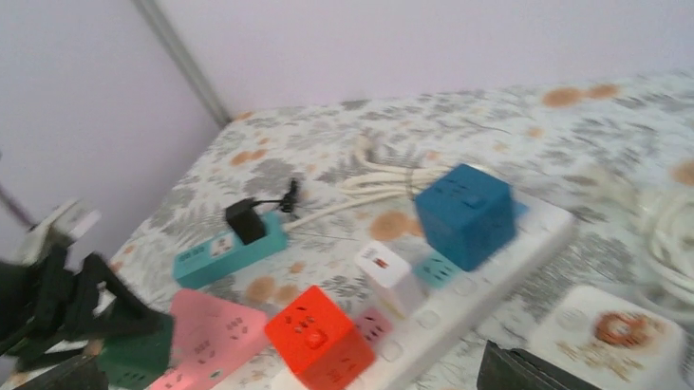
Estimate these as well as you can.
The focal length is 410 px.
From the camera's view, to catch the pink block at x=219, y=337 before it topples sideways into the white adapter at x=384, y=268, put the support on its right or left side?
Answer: right
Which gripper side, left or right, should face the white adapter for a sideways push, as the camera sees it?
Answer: right
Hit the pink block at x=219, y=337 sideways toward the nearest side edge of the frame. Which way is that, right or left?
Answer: left
